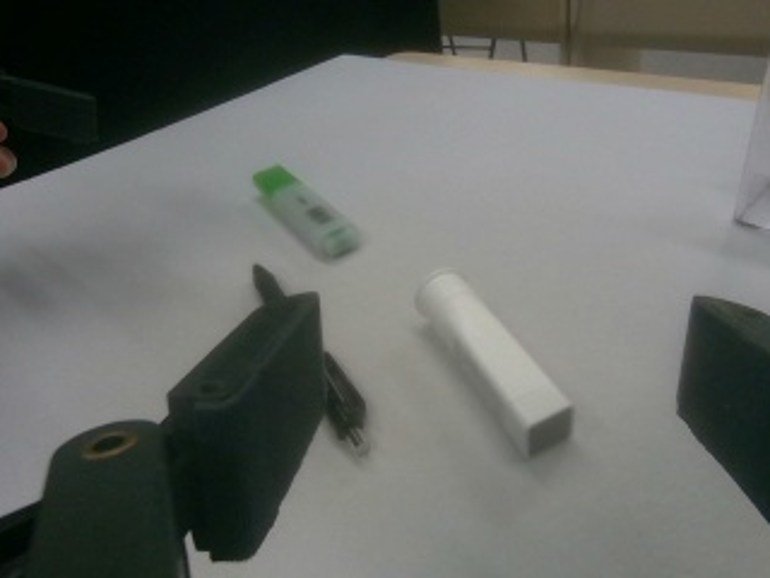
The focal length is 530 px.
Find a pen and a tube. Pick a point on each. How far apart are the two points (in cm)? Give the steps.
Pen: at (342, 386), depth ≈ 21.1 cm
Tube: at (494, 360), depth ≈ 19.5 cm
Gap in the image plane ≈ 6.1 cm
Depth gap = 21.1 − 19.5 = 1.6 cm
Distance = √(gap in the image plane² + depth gap²) = √(6.1² + 1.6²) = 6.3 cm
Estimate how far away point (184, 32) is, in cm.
90.6
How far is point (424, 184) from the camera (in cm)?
36.4
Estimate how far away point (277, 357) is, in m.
0.07
